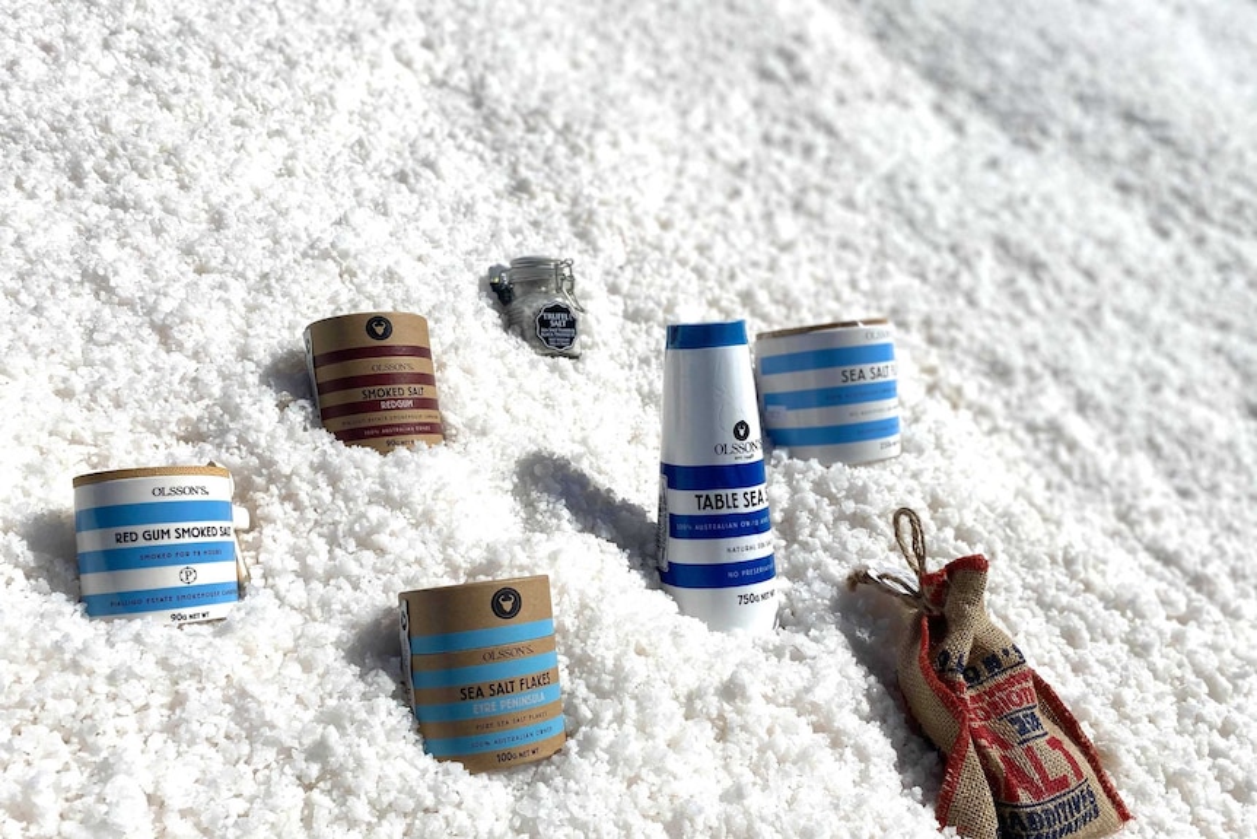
Query: What is the longest dimension of the container lid at [824, 327] in mm? Leave out the unit.
Result: 88
Query: In the real world, how long is the glass jar with metal clasp in mm? Leave out the unit.
Result: 77
Query: Does a 100 millimetres opening suffice to grasp the glass jar with metal clasp across its width?
Result: Yep.
Query: The blue and white striped canister at [713, 482]: how long in mm? Leave out the unit.
Result: 179
